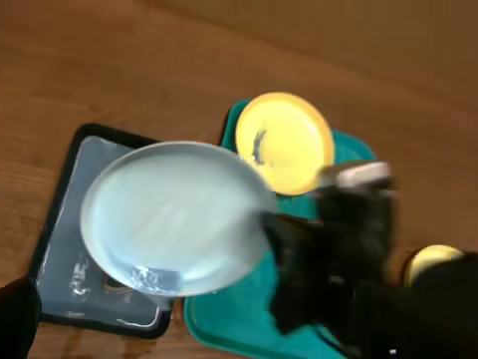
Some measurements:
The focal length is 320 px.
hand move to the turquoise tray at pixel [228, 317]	5 cm right / 31 cm down / 26 cm forward.
